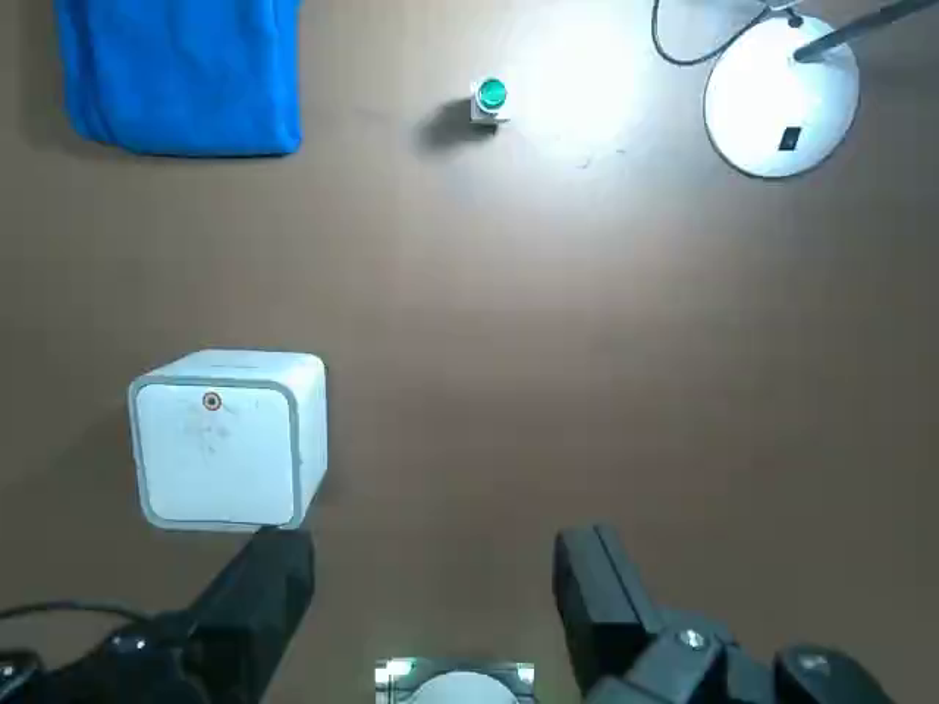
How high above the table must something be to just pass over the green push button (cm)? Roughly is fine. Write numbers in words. Eight centimetres.
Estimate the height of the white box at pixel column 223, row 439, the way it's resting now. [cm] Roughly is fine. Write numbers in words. Twelve centimetres.
